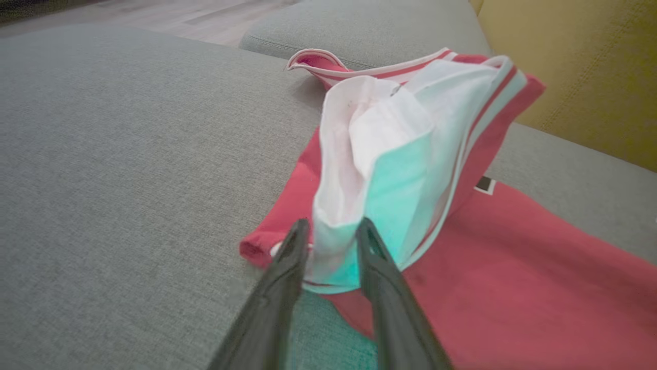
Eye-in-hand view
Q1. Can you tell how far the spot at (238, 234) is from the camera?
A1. Roughly 139 mm

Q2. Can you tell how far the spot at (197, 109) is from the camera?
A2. Roughly 211 mm

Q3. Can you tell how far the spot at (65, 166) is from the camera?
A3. Roughly 160 mm

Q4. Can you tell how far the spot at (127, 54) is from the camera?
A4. Roughly 285 mm

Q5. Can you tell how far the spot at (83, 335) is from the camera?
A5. Roughly 105 mm

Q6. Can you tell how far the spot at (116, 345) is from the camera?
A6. Roughly 104 mm

